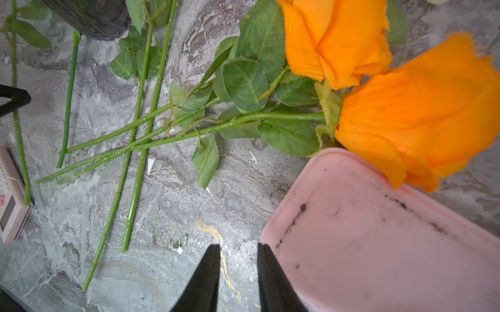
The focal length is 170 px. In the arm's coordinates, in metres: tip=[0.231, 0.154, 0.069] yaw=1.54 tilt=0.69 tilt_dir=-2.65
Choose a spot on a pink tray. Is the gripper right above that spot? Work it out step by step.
Pink tray: at (374, 249)
Spot straight below the gripper: (258, 234)
Gap right in the picture ≈ 0.068 m
Gap up in the picture ≈ 0.001 m
Picture right, in the arm's axes = (cos(yaw), sin(yaw)) = (cos(1.54), sin(1.54)) = (0.031, 1.000)
Picture up, in the arm's axes = (-sin(yaw), cos(yaw)) = (-1.000, 0.031)
Move = gap right × picture right + gap up × picture up = 0.068 × (0.031, 1.000) + 0.001 × (-1.000, 0.031) = (0.001, 0.068) m
Goal = tip + move = (0.231, 0.154) + (0.001, 0.068) = (0.232, 0.222) m
Length of the move = √(0.001² + 0.068²) = 0.068 m
Lined up (within 0.02 m)? 0.068 ≥ 0.02, so no
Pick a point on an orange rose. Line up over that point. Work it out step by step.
Orange rose: at (337, 47)
Spot straight below the gripper: (258, 234)
Gap right in the picture ≈ 0.051 m
Gap up in the picture ≈ 0.100 m
Picture right, in the arm's axes = (cos(yaw), sin(yaw)) = (cos(1.54), sin(1.54)) = (0.031, 1.000)
Picture up, in the arm's axes = (-sin(yaw), cos(yaw)) = (-1.000, 0.031)
Move = gap right × picture right + gap up × picture up = 0.051 × (0.031, 1.000) + 0.100 × (-1.000, 0.031) = (-0.098, 0.054) m
Goal = tip + move = (0.231, 0.154) + (-0.098, 0.054) = (0.133, 0.208) m
Length of the move = √((-0.098)² + 0.054²) = 0.112 m
Lined up before the move (within 0.02 m)? 0.112 ≥ 0.02, so no
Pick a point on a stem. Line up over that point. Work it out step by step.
Stem: at (77, 37)
Spot straight below the gripper: (258, 234)
Gap right in the picture ≈ -0.284 m
Gap up in the picture ≈ 0.230 m
Picture right, in the arm's axes = (cos(yaw), sin(yaw)) = (cos(1.54), sin(1.54)) = (0.031, 1.000)
Picture up, in the arm's axes = (-sin(yaw), cos(yaw)) = (-1.000, 0.031)
Move = gap right × picture right + gap up × picture up = -0.284 × (0.031, 1.000) + 0.230 × (-1.000, 0.031) = (-0.239, -0.277) m
Goal = tip + move = (0.231, 0.154) + (-0.239, -0.277) = (-0.008, -0.123) m
Length of the move = √((-0.239)² + (-0.277)²) = 0.366 m
Lined up before the move (within 0.02 m)? 0.366 ≥ 0.02, so no
